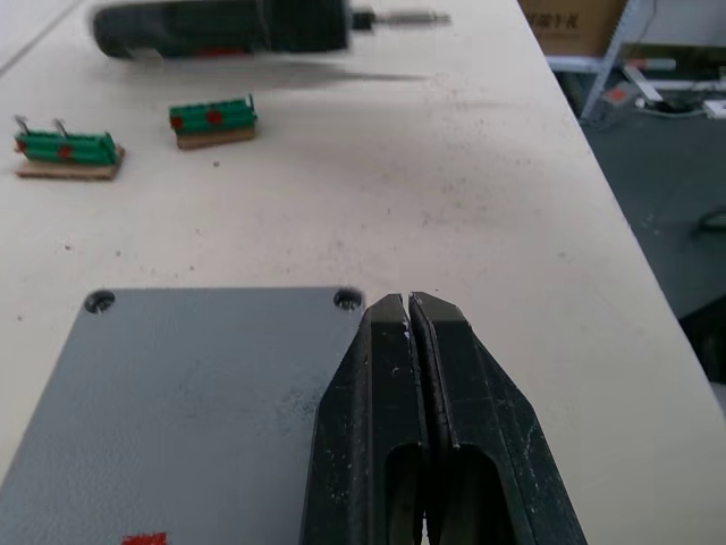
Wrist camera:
| the flat grey lid at x=192, y=396 depth (inches) | 4.0 |
| direct distance the point at x=562, y=278–the flat grey lid at x=192, y=396 (inches) | 6.7 |
| the point at x=490, y=392 depth estimate (inches) | 2.5 |
| the point at x=472, y=99 vs the point at x=557, y=480 nearer | point at x=557, y=480 |
| the point at x=377, y=285 depth estimate (inches) | 7.9 |
| distant one of the point at x=272, y=453, the point at x=562, y=278 | point at x=562, y=278 |
